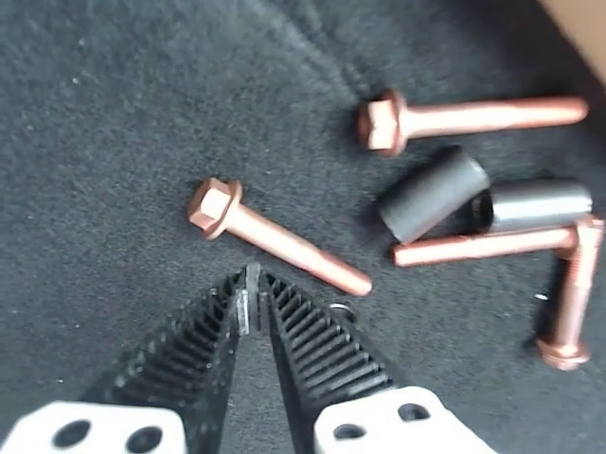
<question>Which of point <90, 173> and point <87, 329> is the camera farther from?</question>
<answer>point <87, 329></answer>
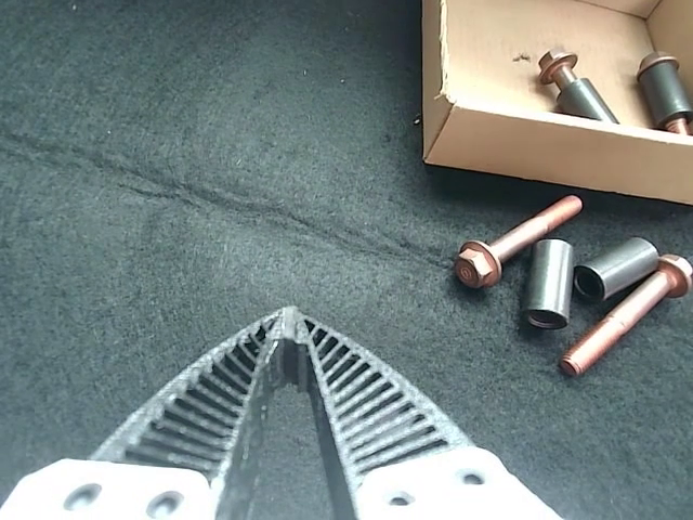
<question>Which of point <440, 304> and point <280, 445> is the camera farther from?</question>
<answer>point <440, 304></answer>
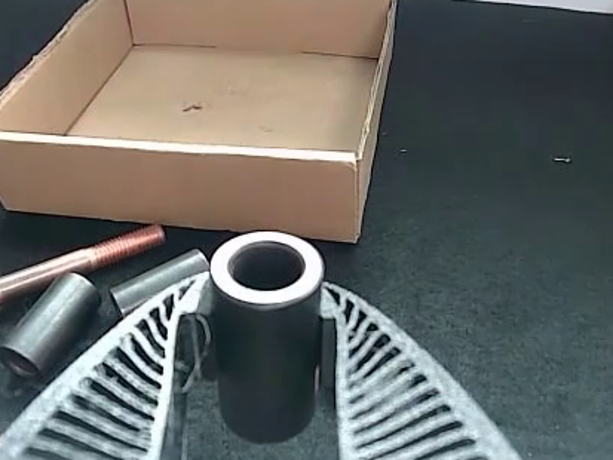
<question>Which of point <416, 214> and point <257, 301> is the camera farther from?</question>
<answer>point <416, 214></answer>
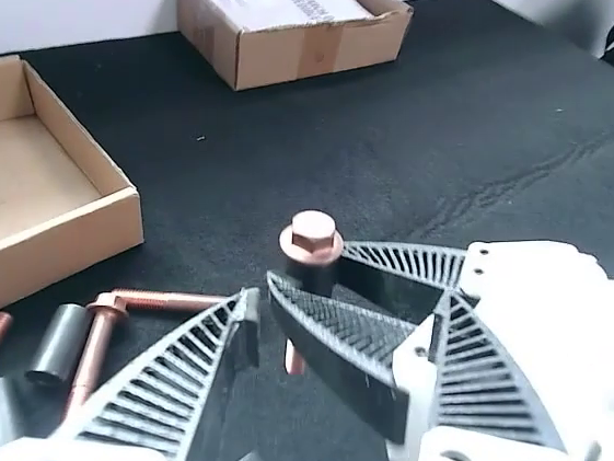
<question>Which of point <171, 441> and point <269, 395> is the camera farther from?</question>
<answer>point <269, 395></answer>
